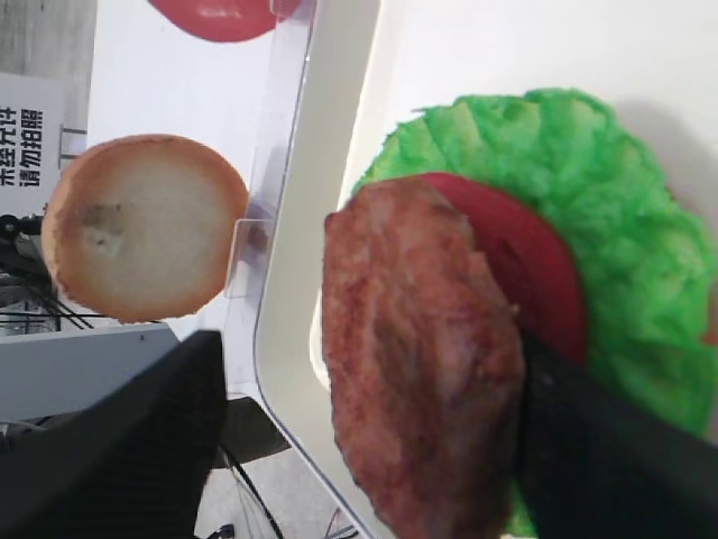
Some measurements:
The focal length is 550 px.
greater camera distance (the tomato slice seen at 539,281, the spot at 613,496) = The tomato slice seen at 539,281.
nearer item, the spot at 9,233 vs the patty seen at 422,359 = The patty seen at 422,359.
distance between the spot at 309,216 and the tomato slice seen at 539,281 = 0.137 metres.
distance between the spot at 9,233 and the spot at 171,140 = 0.970 metres.
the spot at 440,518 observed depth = 0.101 metres.
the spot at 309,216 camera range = 0.242 metres.
